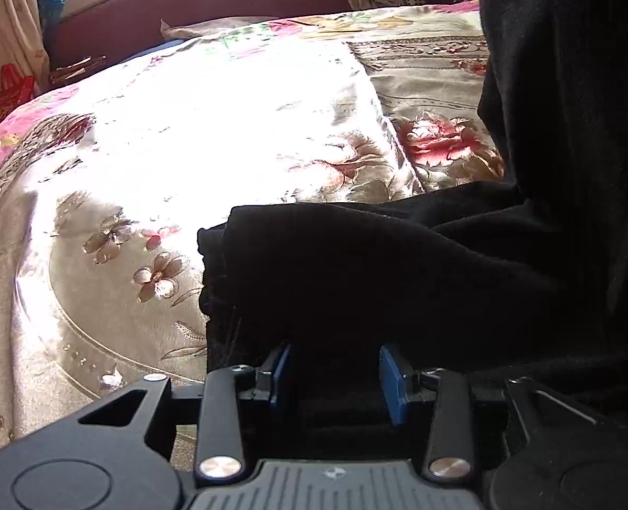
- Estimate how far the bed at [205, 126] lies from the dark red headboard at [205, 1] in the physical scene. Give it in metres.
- 1.672 m
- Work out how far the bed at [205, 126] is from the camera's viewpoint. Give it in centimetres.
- 44.3 cm
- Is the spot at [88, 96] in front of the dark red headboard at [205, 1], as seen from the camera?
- yes
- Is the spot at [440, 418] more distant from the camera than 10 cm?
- no
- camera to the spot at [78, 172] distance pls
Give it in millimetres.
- 386 mm
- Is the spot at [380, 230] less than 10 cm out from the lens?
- no
